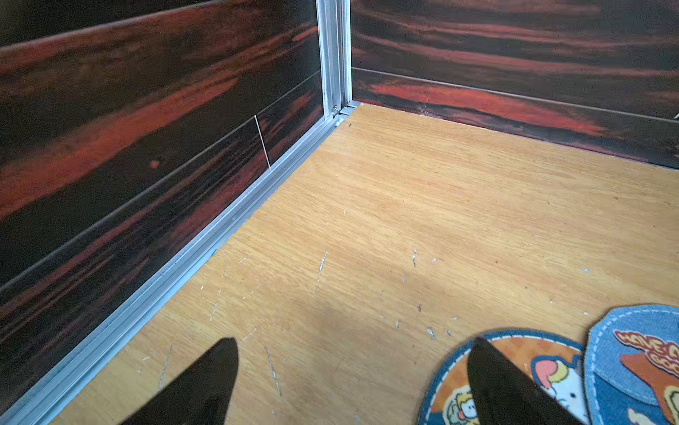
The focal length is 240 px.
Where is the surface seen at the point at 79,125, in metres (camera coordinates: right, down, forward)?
(-0.200, -0.062, 0.180)

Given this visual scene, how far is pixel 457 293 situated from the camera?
0.199 metres

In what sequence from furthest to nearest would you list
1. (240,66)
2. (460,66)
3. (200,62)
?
(460,66) → (240,66) → (200,62)

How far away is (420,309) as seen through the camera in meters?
0.191

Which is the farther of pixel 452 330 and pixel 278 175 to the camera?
pixel 278 175

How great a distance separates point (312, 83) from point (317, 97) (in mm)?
25

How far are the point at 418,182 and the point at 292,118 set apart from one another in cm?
22.8

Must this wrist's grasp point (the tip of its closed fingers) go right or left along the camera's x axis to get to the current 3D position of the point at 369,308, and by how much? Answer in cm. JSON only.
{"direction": "right", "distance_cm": 2.2}

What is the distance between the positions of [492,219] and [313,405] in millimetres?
229

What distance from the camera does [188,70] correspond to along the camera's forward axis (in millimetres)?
237

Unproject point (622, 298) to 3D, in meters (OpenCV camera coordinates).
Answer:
(0.227, 0.065, 0.191)

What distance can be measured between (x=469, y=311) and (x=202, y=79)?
329 mm

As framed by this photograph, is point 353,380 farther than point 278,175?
No

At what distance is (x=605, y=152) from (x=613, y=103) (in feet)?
0.216

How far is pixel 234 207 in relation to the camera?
0.312m

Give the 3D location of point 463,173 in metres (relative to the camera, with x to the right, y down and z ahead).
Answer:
(0.153, -0.046, 0.301)

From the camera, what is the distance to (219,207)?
0.308 metres

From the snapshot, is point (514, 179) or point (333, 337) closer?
point (333, 337)

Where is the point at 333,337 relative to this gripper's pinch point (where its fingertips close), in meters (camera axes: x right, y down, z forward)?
(-0.007, 0.039, 0.085)

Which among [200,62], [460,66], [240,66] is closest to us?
[200,62]

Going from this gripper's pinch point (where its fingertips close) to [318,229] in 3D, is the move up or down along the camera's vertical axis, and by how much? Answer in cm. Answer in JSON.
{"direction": "up", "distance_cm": 3.3}

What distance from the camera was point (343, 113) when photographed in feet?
1.420

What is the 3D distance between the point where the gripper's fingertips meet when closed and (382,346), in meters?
0.094

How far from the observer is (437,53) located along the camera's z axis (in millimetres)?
346

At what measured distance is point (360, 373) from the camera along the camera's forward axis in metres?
0.165

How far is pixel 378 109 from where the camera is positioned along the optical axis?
426mm

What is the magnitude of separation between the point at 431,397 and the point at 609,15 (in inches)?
16.11
